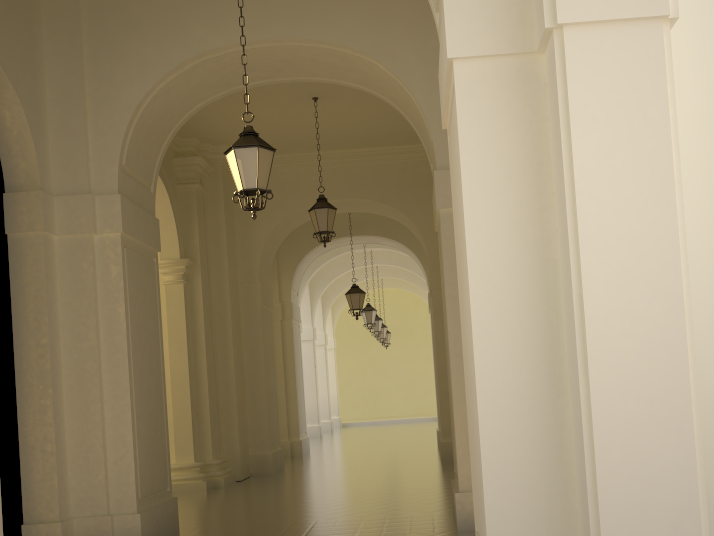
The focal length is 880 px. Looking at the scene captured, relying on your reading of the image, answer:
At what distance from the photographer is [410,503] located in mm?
11979

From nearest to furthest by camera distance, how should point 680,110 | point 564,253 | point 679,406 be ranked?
point 679,406 → point 564,253 → point 680,110

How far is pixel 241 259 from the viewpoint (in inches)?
737

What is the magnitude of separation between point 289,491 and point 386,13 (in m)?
8.05

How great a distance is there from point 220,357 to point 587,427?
13.3 meters

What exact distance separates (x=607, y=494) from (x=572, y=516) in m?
0.45

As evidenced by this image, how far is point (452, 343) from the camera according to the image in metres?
9.72

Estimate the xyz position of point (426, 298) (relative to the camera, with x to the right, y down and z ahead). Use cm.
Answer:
(313, 140, 3957)

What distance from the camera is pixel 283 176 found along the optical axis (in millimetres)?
18876

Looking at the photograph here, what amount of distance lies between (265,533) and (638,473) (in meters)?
6.49

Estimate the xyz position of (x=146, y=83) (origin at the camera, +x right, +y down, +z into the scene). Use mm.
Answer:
(-2365, -2061, 10364)

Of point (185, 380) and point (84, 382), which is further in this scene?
point (185, 380)

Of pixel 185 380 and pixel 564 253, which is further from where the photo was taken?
pixel 185 380

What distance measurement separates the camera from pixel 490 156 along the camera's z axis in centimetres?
538

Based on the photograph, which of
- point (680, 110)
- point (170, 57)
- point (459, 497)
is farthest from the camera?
point (170, 57)

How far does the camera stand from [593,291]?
484 cm

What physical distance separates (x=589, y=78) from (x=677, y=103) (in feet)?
6.88

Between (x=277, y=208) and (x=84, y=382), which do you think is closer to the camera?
(x=84, y=382)

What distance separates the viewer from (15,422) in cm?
950

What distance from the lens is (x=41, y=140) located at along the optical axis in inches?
396

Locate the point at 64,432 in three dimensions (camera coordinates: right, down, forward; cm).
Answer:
(-322, 183, 977)

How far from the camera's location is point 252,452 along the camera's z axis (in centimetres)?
1816

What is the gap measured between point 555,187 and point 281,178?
1393cm
